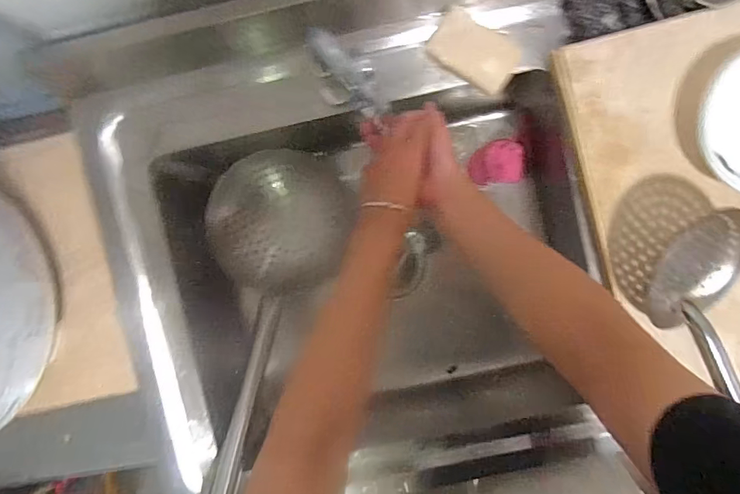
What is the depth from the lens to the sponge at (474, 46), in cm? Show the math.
Edges: (437, 23), (517, 73)
Physical size across the line of sight ≈ 10.8 cm
Size in the image = √((517 − 437)² + (73 − 23)²) = 94 px
Focal length ≈ 440 px
Depth = focal length × physical size ÷ size in the image = 440 × 10.8 ÷ 94 = 50.6 cm
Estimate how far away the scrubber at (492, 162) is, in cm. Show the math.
Edges: (467, 163), (526, 163)
Physical size across the line of sight ≈ 9.1 cm
Size in the image = 526 − 467 = 59 px
Depth = focal length × physical size ÷ size in the image = 440 × 9.1 ÷ 59 = 67.9 cm
